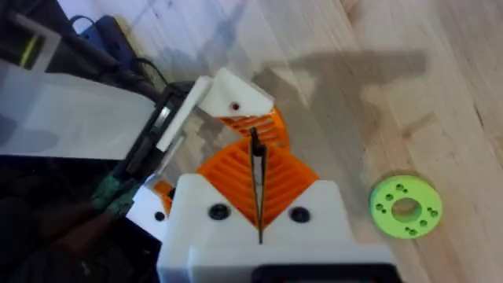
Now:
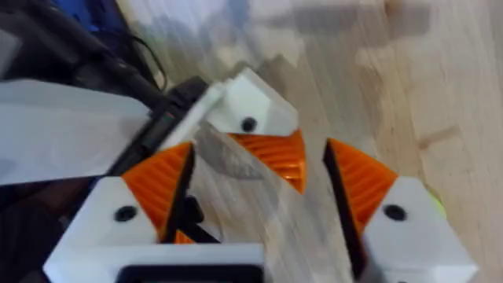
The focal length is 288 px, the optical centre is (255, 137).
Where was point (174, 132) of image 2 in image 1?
[175, 119]
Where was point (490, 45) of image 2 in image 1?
[445, 39]
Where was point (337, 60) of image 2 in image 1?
[317, 67]
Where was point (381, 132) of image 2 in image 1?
[366, 126]
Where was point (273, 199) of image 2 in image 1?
hidden
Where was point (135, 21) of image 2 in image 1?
[144, 54]
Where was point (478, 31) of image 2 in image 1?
[433, 29]
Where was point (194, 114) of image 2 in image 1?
[190, 101]
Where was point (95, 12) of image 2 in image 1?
[111, 51]
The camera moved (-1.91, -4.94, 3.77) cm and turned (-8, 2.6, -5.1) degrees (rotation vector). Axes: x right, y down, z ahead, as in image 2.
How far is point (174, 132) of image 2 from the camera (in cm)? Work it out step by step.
Same point in image 1: (175, 119)
Lens distortion: small
Without the rotation = (175, 119) rotated by (8, -2.6, 5.1) degrees = (163, 70)
Parallax in y = 70 - 132 = -62 px
Pixels from centre = 70 - 137 = -67 px
Depth = (focal length × move down - pixels from centre × move ahead) / parallax = (288 × (-4.94) - (-67) × 3.77) / (-62) = (-1422.72 - (-252.59)) / (-62) = -1170.13 / (-62) = 18.9 cm
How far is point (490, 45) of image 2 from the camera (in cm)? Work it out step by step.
Same point in image 1: (445, 39)
Lens distortion: small
Without the rotation = (445, 39) rotated by (8, -2.6, 5.1) degrees = (446, 13)
Parallax in x = 446 - 490 = -44 px
Pixels from centre = 446 - 255 = 191 px
Depth = (focal length × move right - pixels from centre × move ahead) / parallax = (288 × (-1.91) - 191 × 3.77) / (-44) = (-550.08 - 720.07) / (-44) = -1270.15 / (-44) = 28.9 cm
